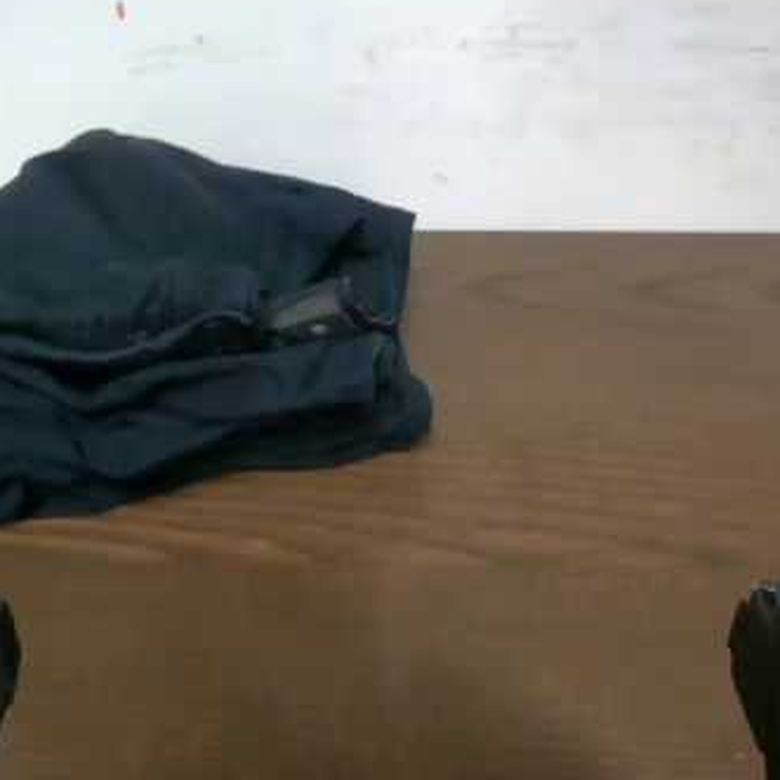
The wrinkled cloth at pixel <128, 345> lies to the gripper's left.
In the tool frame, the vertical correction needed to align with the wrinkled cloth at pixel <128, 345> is 6.3 cm down.
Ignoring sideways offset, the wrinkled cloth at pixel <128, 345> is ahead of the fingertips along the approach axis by 21.6 cm.
